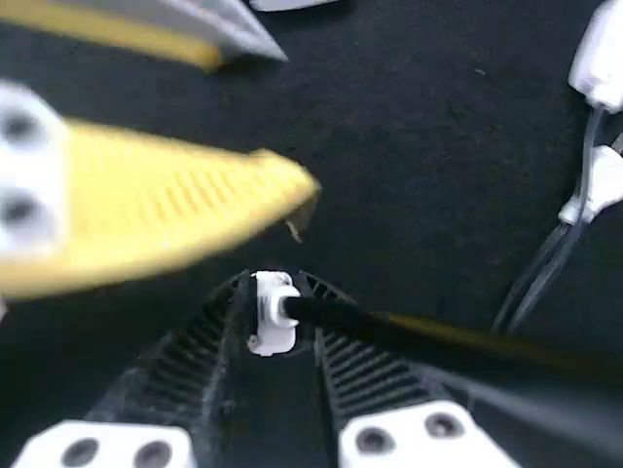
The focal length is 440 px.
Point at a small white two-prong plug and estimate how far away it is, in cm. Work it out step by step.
Pixel: (271, 320)
Endpoints: (270, 355), (279, 271)
Span in pixels = √((279 - 270)² + (355 - 271)²) = 84 px
True span ≈ 2.3 cm
Distance from the camera = focal length × true span / span in pixels = 440 × 2.3 / 84 = 12.0 cm
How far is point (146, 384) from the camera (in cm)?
8.6
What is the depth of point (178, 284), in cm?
18.3
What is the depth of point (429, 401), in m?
0.085
